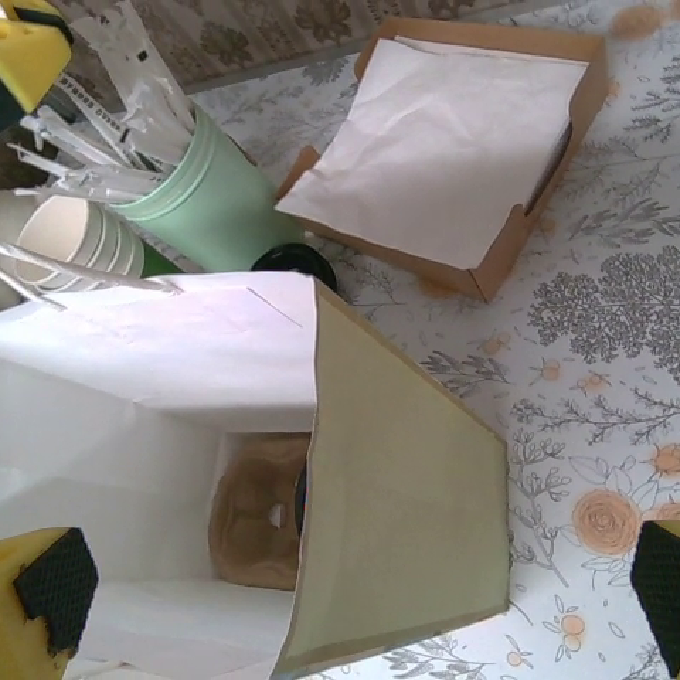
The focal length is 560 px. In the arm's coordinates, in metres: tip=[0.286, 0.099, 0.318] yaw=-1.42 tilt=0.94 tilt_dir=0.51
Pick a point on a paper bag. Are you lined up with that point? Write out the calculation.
Paper bag: at (94, 417)
Spot straight below the gripper: (570, 572)
Offset right in the picture ≈ -0.240 m
Offset up in the picture ≈ 0.090 m
Picture right, in the arm's axes = (cos(yaw), sin(yaw)) = (cos(-1.42), sin(-1.42)) = (0.150, -0.989)
Picture up, in the arm's axes = (-sin(yaw), cos(yaw)) = (0.989, 0.150)
Move = offset right × picture right + offset up × picture up = -0.240 × (0.150, -0.989) + 0.090 × (0.989, 0.150) = (0.053, 0.251) m
Target = tip + move = (0.286, 0.099) + (0.053, 0.251) = (0.339, 0.350) m
Length of the move = √(0.053² + 0.251²) = 0.257 m
Lined up (within 0.02 m)? 0.257 ≥ 0.02, so no
